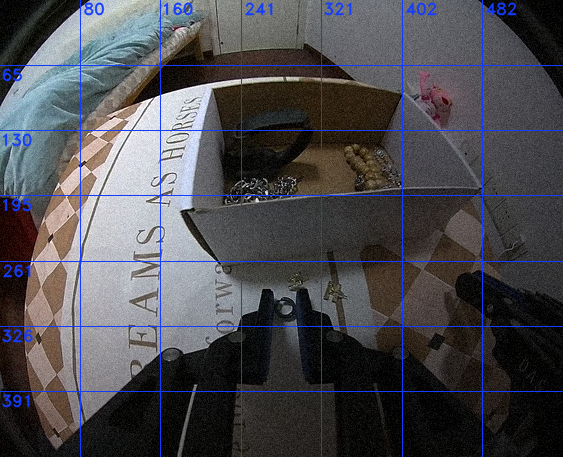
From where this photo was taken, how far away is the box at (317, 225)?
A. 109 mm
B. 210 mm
A
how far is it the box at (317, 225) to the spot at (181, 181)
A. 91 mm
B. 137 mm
B
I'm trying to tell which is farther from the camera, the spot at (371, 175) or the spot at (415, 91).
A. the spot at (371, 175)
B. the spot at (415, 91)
B
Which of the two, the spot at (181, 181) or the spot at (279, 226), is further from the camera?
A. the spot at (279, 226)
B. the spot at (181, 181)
B
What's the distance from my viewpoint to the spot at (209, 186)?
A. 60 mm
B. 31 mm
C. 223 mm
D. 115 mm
D
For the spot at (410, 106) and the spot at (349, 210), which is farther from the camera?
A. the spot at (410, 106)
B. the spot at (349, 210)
A
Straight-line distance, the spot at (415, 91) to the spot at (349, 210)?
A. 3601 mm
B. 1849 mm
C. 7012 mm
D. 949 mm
D
